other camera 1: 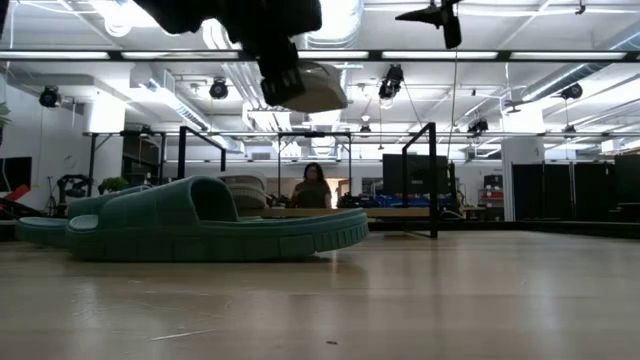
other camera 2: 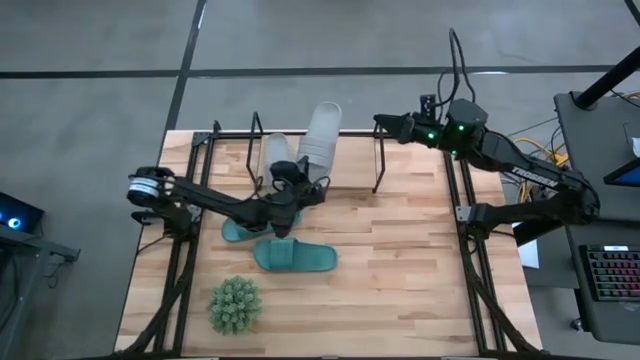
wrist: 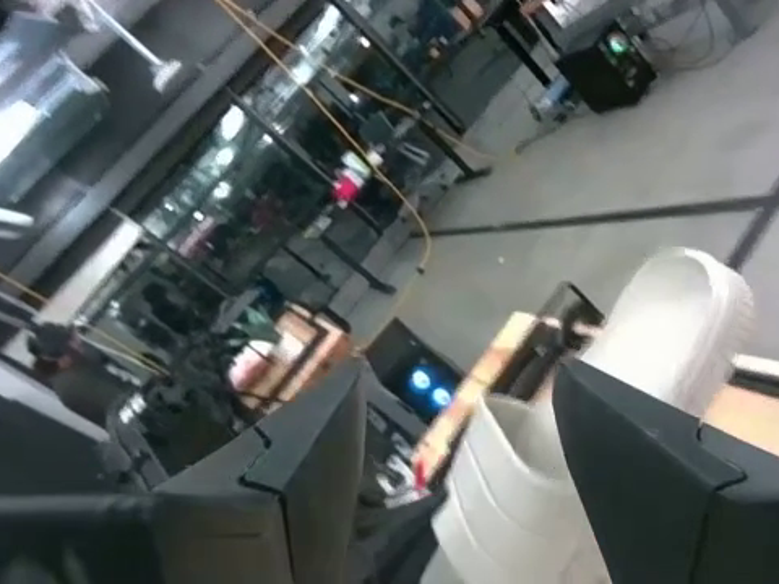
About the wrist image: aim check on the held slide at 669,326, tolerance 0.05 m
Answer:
no
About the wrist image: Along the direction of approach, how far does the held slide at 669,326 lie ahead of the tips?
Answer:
0.135 m.
